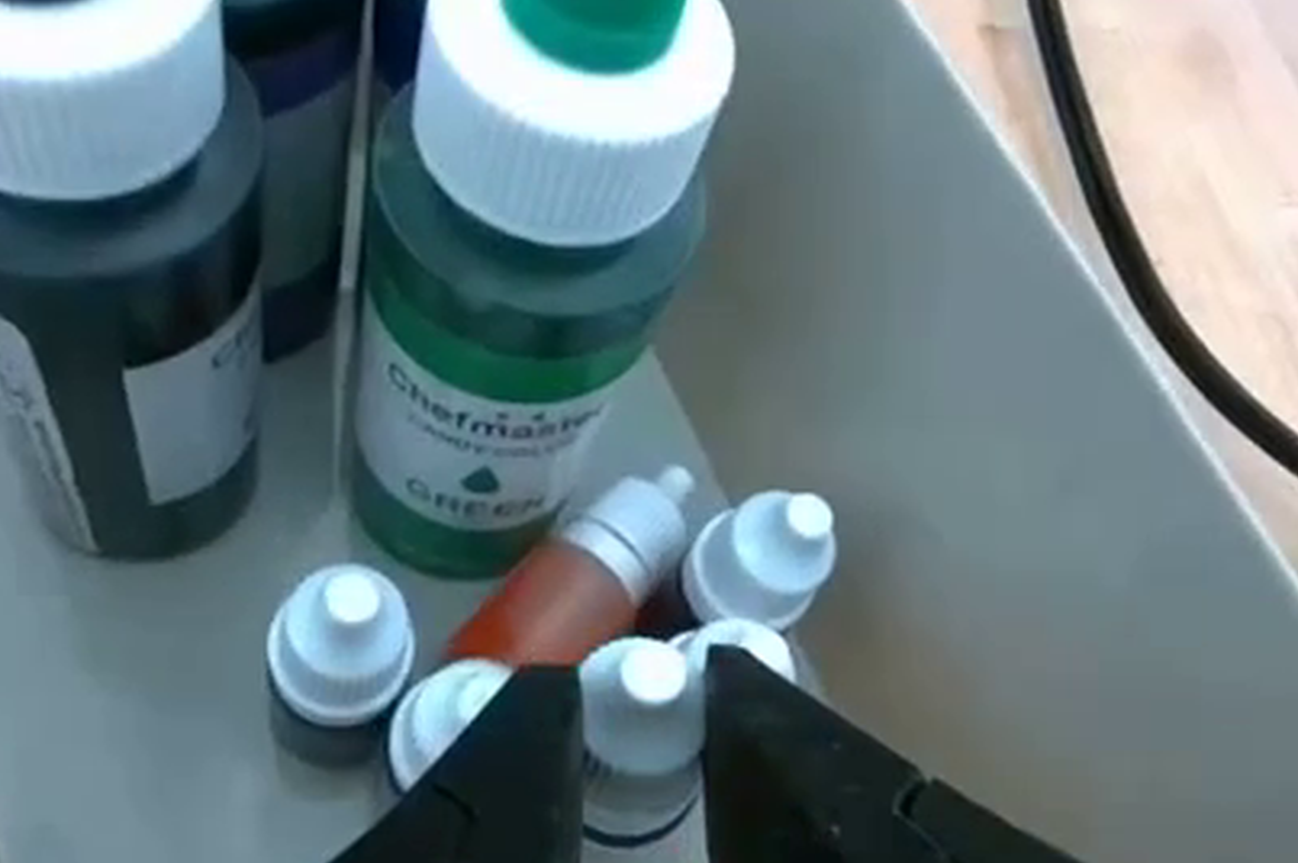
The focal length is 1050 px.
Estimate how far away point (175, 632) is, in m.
0.15
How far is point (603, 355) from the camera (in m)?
0.11
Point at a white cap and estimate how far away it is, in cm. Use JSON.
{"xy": [343, 648], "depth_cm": 12.0}
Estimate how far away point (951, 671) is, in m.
0.14
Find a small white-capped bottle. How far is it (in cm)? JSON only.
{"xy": [442, 703], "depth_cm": 12.0}
